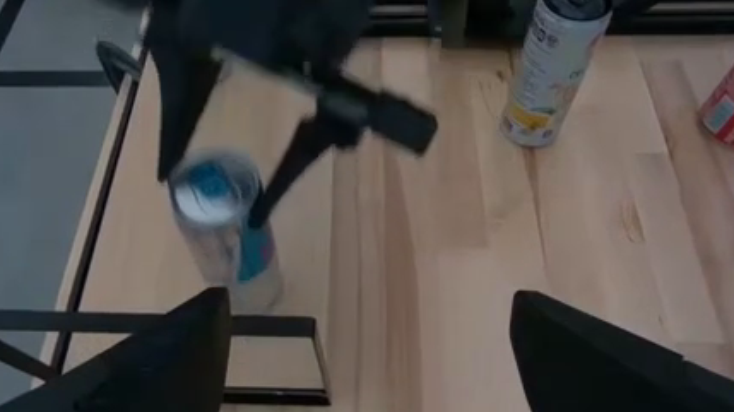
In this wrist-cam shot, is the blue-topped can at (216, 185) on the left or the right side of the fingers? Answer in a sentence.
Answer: From the hand's current position, the blue-topped can at (216, 185) is to the left.
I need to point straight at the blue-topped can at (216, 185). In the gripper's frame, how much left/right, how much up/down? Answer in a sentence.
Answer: To center the blue-topped can at (216, 185) on the tool axis, the gripper moves 76 mm left and 28 mm down.
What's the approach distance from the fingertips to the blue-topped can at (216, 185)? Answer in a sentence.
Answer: Along where the gripper points, the separation between its tips and the blue-topped can at (216, 185) is 195 mm.
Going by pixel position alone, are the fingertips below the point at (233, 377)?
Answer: No.
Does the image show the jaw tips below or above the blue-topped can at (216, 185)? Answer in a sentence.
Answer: In the image, the jaw tips are below the blue-topped can at (216, 185).
